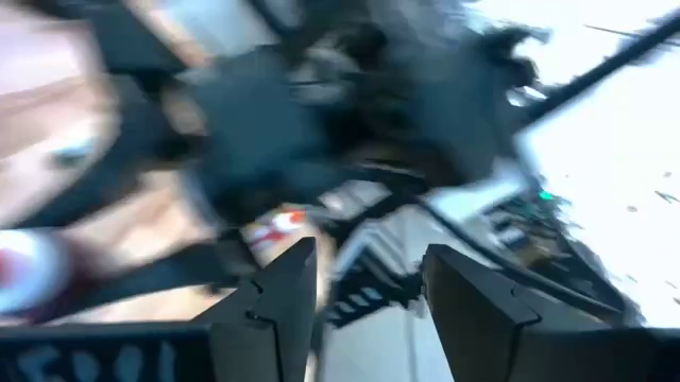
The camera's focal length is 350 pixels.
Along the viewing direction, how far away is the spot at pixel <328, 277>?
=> 66.6 cm
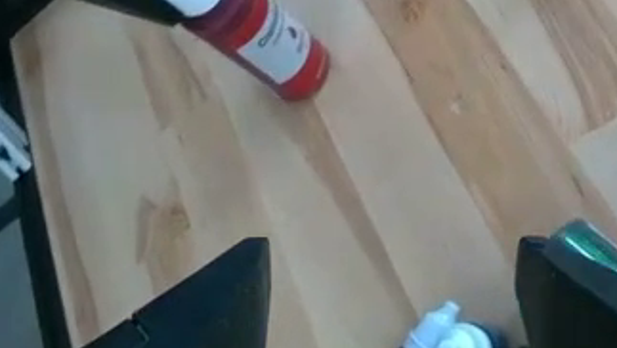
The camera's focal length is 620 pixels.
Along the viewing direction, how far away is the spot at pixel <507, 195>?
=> 24.8 cm
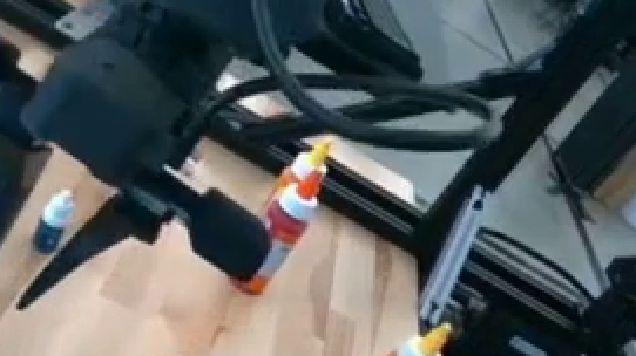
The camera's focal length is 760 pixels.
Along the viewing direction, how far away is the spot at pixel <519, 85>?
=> 71.4 cm
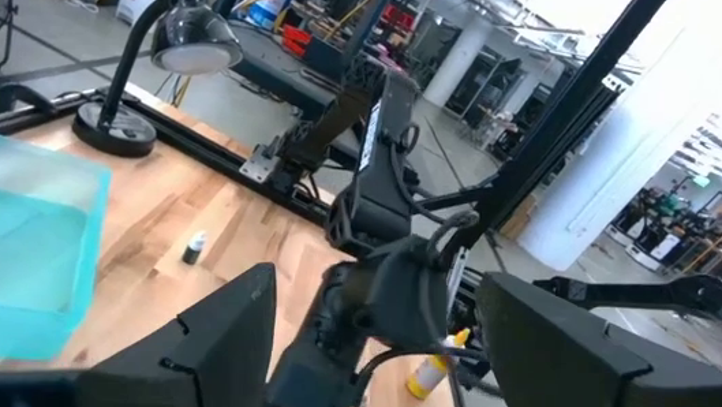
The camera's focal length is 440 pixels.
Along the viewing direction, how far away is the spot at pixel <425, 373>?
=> 56.0 cm
